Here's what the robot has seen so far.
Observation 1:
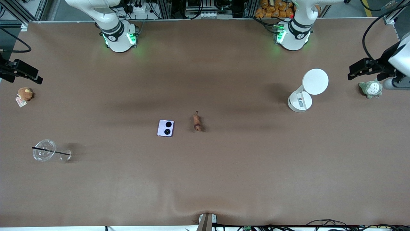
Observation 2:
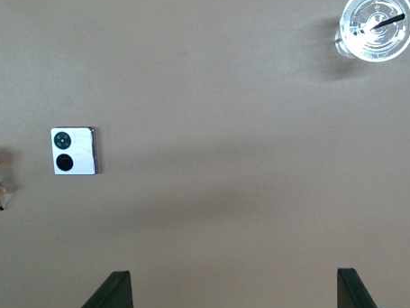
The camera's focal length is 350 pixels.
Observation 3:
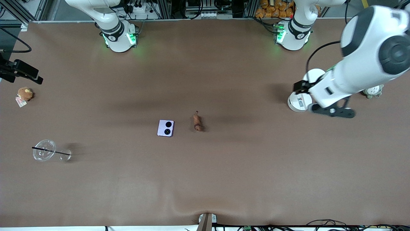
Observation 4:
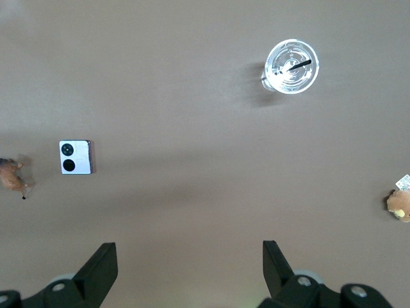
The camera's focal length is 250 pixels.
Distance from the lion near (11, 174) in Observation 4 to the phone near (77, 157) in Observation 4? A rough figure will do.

17cm

